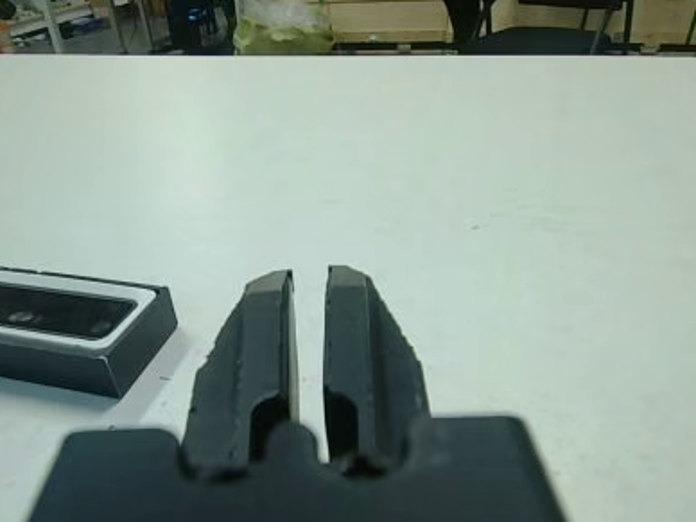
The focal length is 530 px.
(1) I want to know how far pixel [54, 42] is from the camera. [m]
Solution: Roughly 3.504 meters.
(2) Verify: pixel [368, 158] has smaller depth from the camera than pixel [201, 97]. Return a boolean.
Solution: true
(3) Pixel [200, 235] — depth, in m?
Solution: Depth: 0.311 meters.
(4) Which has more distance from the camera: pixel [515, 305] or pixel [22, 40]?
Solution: My answer is pixel [22, 40].
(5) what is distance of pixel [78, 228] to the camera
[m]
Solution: Close to 0.323 meters.
